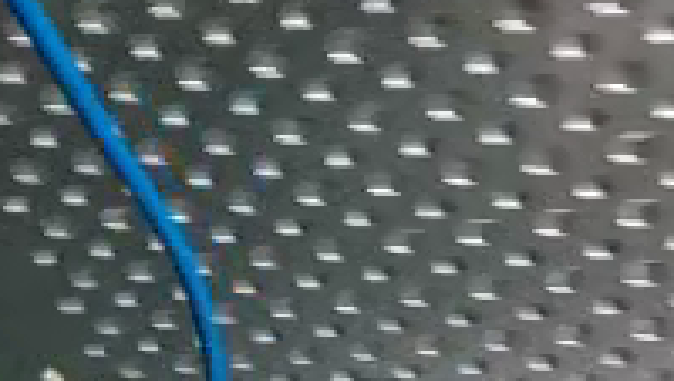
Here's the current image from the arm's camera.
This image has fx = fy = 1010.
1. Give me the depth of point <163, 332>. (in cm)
Around 31.9 centimetres
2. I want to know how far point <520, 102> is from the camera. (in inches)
Around 10.1 inches
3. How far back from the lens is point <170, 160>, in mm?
Around 279 millimetres
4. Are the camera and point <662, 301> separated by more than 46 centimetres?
Nope
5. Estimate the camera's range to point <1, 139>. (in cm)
Around 28.2 centimetres
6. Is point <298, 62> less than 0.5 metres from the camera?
Yep
